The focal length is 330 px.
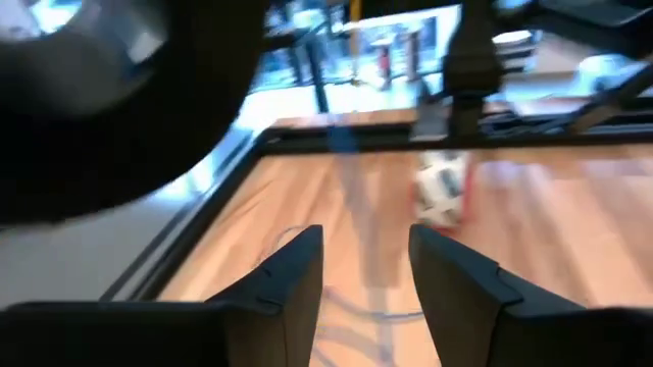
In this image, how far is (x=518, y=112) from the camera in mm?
530

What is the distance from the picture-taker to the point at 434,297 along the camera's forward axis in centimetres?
8.3

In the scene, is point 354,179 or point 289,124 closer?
point 354,179

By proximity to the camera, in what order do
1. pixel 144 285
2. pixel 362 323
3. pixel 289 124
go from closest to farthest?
pixel 362 323 → pixel 144 285 → pixel 289 124

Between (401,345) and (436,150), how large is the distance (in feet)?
1.09

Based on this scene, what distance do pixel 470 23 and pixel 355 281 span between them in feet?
1.19

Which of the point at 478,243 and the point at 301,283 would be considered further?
the point at 478,243

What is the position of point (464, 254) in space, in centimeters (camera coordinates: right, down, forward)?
(3.3, 1.6, 8.0)

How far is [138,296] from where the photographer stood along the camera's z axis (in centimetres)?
36.6

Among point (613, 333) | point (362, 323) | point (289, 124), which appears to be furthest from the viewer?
point (289, 124)

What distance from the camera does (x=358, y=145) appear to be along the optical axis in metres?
0.57

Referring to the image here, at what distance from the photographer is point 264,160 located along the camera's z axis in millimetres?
609

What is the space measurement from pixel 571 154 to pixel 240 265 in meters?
0.47

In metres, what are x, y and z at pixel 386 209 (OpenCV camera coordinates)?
(0.075, 0.030, 0.437)

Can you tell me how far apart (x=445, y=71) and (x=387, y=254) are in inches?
10.52

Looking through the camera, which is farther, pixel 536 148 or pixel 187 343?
pixel 536 148

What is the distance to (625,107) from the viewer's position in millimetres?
483

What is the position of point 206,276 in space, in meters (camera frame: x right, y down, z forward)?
(-0.148, 0.109, 0.397)

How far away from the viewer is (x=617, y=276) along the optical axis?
299 mm

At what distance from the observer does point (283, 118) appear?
2.425 ft

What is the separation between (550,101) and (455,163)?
361 mm

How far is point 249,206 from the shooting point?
0.50 meters

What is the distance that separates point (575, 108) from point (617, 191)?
0.19 m
